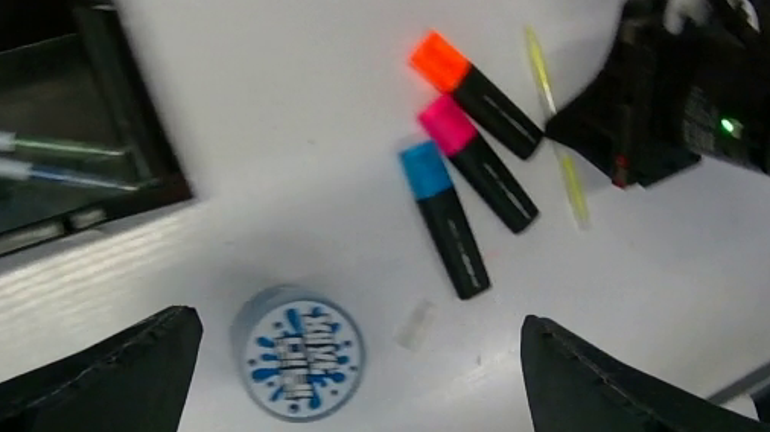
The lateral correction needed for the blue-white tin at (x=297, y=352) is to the left.
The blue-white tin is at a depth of 29 cm.
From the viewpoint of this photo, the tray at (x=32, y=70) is 32 cm away.
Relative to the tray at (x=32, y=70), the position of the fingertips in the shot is lower.
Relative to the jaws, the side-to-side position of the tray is 18 cm left.
